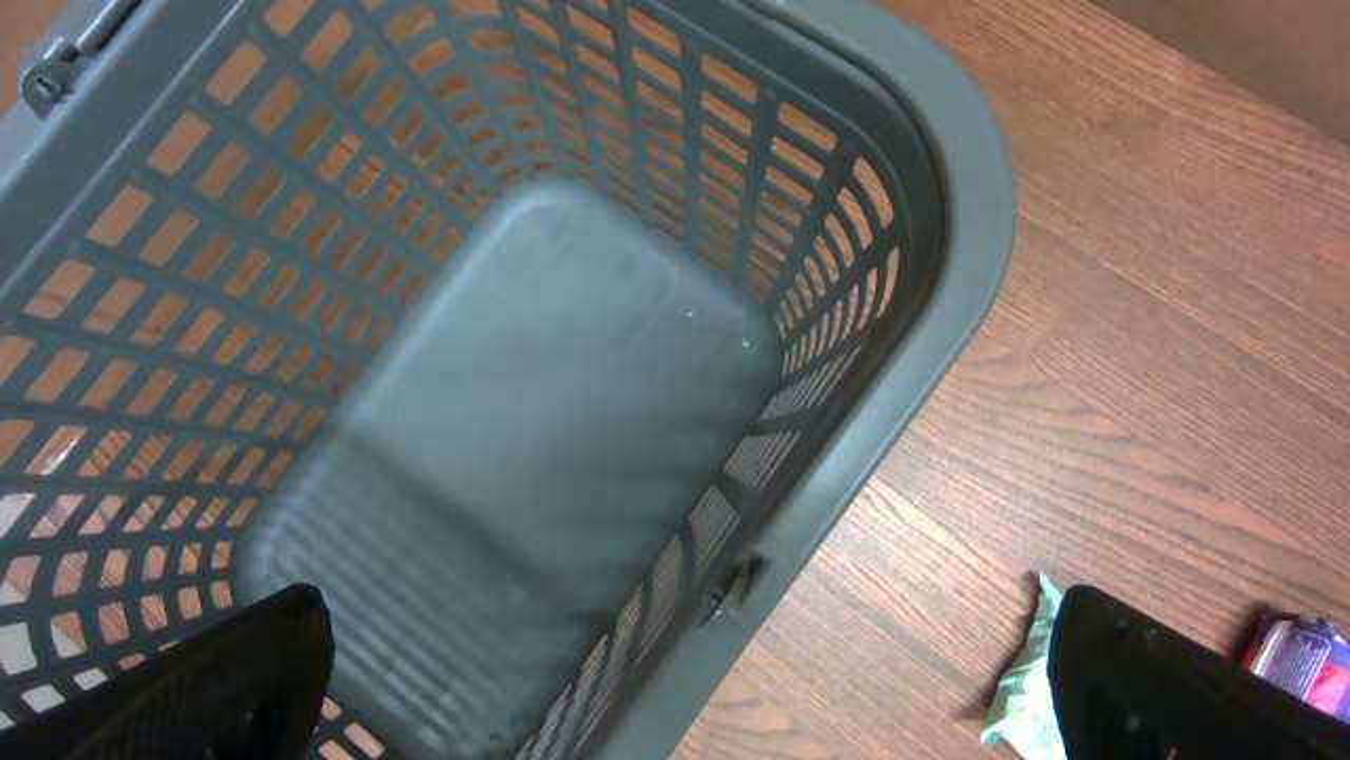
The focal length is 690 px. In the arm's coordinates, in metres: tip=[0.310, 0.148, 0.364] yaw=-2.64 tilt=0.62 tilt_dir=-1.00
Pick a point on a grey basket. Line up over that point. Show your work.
Grey basket: pixel (697, 182)
Spot straight below the gripper: (700, 521)
Gap right in the picture ≈ 0.000 m
Gap up in the picture ≈ 0.178 m
Picture right, in the arm's axes = (cos(yaw), sin(yaw)) = (cos(-2.64), sin(-2.64)) = (-0.877, -0.481)
Picture up, in the arm's axes = (-sin(yaw), cos(yaw)) = (0.481, -0.877)
Move = gap right × picture right + gap up × picture up = 0.000 × (-0.877, -0.481) + 0.178 × (0.481, -0.877) = (0.086, -0.156) m
Goal = tip + move = (0.310, 0.148) + (0.086, -0.156) = (0.396, -0.008) m
Length of the move = √(0.086² + (-0.156)²) = 0.178 m
Already lined up (within 0.02 m)? 0.178 ≥ 0.02, so no
